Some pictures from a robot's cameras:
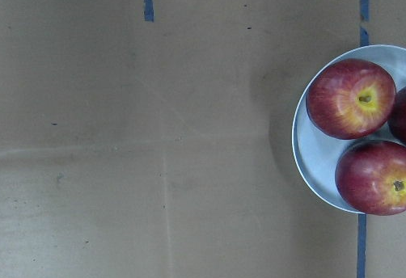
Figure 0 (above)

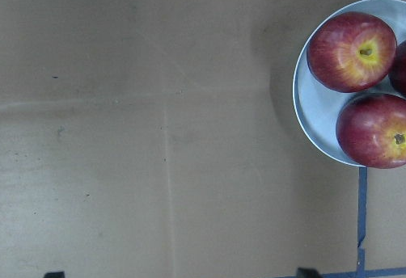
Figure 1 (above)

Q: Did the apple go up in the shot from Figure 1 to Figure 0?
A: No
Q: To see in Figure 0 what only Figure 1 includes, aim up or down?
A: Down
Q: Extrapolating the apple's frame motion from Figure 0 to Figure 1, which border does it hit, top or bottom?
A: Top
